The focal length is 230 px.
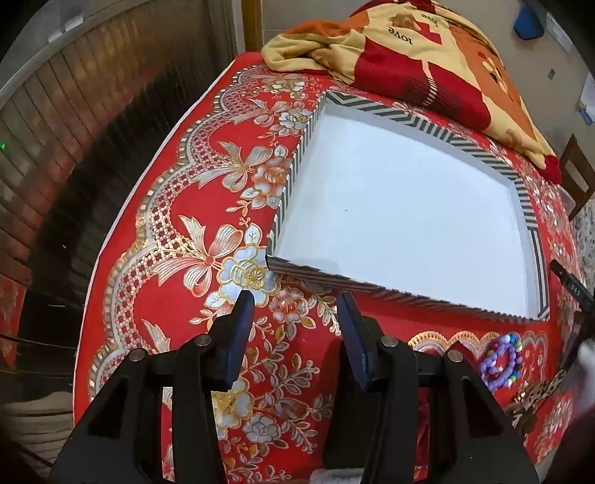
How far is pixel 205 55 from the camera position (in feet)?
1.246

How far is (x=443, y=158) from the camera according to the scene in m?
0.246

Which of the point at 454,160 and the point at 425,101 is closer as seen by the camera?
the point at 454,160

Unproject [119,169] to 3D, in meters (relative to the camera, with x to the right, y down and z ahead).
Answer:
(-0.286, -0.122, 0.279)

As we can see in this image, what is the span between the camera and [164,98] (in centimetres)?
32.6

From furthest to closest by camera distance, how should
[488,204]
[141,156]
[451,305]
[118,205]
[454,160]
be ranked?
[141,156] → [118,205] → [454,160] → [488,204] → [451,305]

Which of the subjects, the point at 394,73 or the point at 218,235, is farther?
the point at 394,73

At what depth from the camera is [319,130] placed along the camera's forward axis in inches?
9.66

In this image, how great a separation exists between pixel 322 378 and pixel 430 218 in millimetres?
182

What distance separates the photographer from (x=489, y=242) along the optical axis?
19.8cm

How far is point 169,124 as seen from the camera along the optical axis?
36.8 centimetres

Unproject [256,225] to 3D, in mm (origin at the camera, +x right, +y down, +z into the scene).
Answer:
(-34, -16, 198)

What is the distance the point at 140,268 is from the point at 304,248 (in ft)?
0.502

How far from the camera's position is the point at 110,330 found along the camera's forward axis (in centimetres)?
15.1

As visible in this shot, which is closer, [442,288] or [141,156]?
[442,288]

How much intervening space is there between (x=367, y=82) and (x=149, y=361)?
0.415 metres

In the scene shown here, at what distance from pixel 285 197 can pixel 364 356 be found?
0.419ft

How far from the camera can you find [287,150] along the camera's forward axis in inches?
9.32

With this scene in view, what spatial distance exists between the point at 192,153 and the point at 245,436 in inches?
11.25

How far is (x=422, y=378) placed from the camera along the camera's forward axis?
0.207 ft

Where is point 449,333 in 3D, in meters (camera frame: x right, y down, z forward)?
(0.139, 0.081, 0.161)

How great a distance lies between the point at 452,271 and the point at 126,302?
308mm

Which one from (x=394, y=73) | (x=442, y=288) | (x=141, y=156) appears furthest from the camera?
(x=141, y=156)
